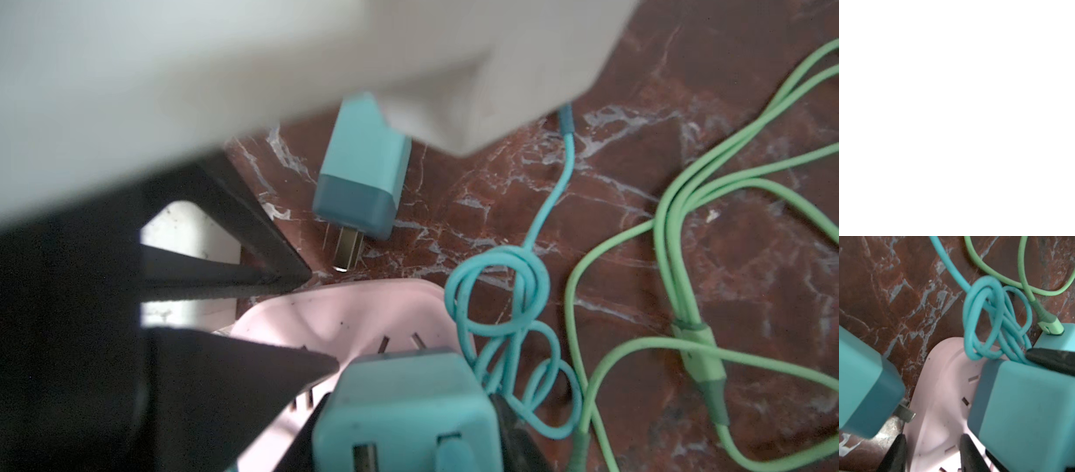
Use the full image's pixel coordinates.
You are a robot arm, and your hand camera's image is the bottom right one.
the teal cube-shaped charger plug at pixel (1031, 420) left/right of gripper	right
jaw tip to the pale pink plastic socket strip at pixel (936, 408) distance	0.025 m
